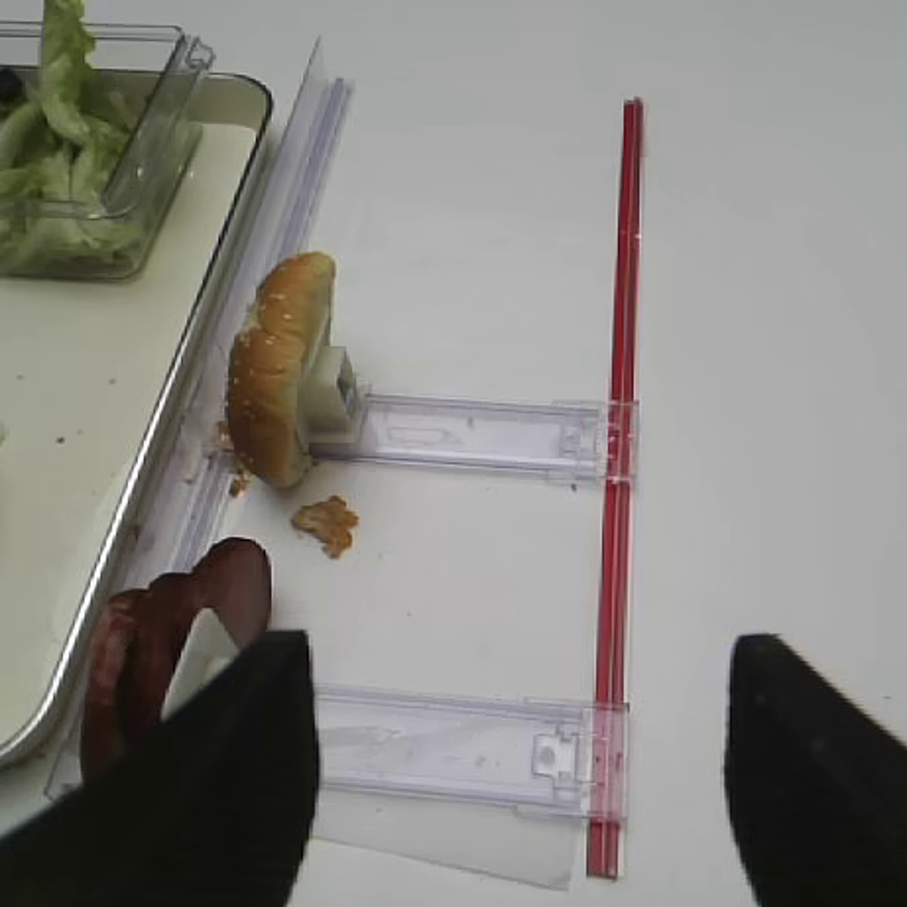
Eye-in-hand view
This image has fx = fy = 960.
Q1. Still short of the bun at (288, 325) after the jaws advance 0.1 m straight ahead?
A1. Yes

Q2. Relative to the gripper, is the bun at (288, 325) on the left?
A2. Yes

